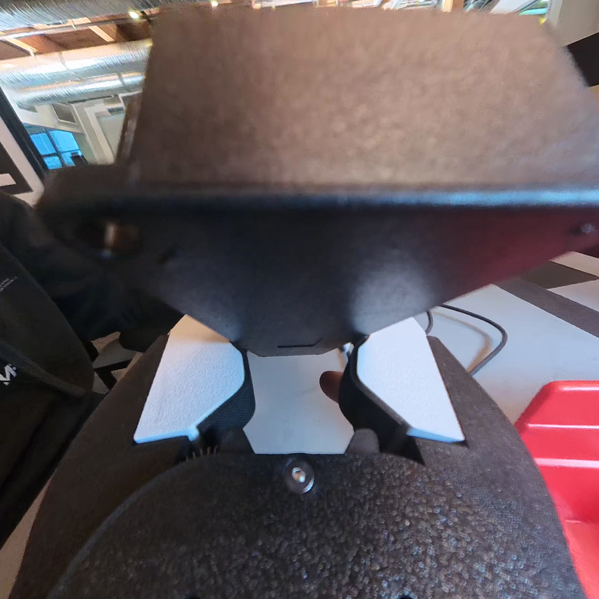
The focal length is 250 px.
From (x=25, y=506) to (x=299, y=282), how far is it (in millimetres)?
324

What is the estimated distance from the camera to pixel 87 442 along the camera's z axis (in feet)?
0.19

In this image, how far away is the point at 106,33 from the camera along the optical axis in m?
3.63

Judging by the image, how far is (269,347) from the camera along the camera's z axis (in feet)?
0.33

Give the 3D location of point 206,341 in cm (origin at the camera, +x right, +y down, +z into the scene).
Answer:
(-3.2, 1.5, 8.7)

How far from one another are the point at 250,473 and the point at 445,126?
6.7cm

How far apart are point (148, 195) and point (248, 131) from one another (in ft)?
0.05

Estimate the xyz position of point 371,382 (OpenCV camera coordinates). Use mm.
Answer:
(21, 24, 73)

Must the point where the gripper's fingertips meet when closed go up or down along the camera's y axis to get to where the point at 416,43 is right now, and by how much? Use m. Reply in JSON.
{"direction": "up", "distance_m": 0.031}

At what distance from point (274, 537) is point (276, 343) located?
0.06 m

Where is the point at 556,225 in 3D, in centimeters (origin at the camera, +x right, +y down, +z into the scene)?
(3.5, -1.0, 3.5)

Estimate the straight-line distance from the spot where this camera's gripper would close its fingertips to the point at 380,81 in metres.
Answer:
0.11

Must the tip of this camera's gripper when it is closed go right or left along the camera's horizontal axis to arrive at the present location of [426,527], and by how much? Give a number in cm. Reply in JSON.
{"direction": "right", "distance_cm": 2.2}

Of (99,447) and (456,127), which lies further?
(99,447)

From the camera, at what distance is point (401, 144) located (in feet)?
0.11

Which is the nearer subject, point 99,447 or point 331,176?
point 331,176

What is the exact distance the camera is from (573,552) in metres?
0.14

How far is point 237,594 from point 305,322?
0.05m

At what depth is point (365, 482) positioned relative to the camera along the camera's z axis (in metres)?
0.05

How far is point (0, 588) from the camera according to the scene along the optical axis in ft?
0.53

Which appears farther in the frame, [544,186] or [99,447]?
[99,447]

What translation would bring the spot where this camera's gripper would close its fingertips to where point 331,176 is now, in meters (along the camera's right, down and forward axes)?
(0.005, -0.007, -0.113)

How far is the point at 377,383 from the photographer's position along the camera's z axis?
0.238 ft

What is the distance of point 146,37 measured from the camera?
3.88 metres

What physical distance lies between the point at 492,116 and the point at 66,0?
4430 mm
